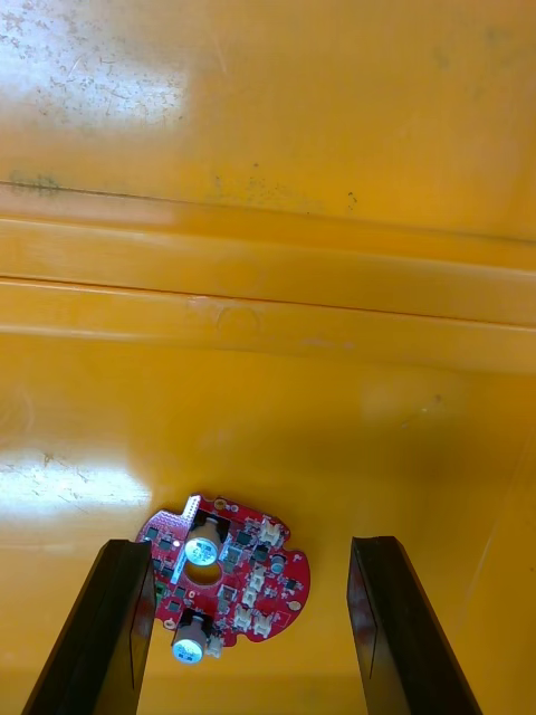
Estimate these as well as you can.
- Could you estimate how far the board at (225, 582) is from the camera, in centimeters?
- Around 22.0 centimeters.
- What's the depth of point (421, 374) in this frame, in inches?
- Around 7.8 inches.
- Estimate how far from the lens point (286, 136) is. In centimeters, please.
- Around 16.1 centimeters.
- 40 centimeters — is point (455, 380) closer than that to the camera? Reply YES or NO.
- YES.
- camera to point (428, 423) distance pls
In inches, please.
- Around 8.2 inches.
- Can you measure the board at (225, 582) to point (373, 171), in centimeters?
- Around 20.3 centimeters.
